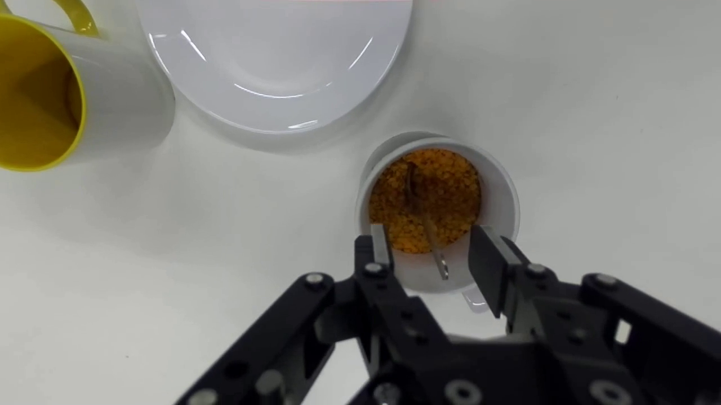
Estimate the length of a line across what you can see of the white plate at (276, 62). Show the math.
Real size ≈ 16.2 cm
Edge pixels: (163, 67), (389, 67)
Apparent size = 389 - 163 = 226 px
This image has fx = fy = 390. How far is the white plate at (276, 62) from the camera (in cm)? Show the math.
Distance = focal length × real size / apparent size = 390 × 16.2 / 226 = 28.0 cm
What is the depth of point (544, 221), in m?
0.31
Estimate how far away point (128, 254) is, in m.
0.33
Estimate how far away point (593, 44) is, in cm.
27.5
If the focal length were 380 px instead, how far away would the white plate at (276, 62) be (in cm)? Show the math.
Distance = focal length × real size / apparent size = 380 × 16.2 / 226 = 27.2 cm
